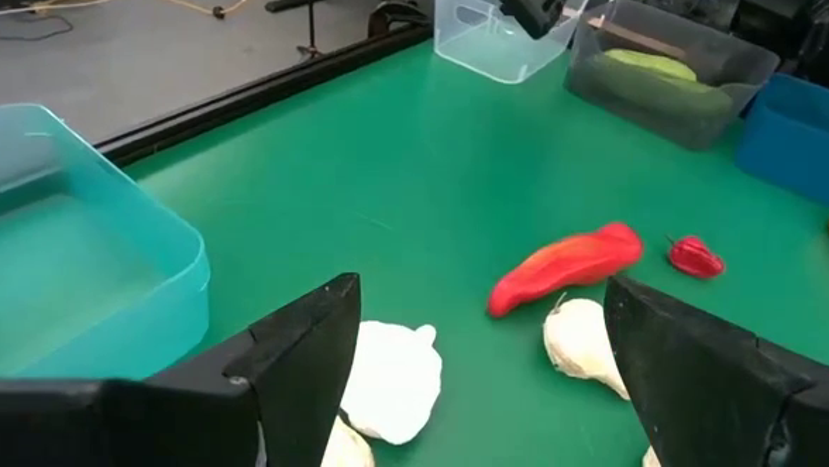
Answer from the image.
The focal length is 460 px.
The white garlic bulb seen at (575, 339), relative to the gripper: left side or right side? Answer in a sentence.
Relative to the end effector, the white garlic bulb seen at (575, 339) falls on the right.

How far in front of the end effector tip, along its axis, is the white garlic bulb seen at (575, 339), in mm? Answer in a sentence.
The axial distance from the jaws to the white garlic bulb seen at (575, 339) is 119 millimetres.

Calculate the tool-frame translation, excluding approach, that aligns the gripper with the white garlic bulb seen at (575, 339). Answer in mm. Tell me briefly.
Shift 71 millimetres right and 95 millimetres down.

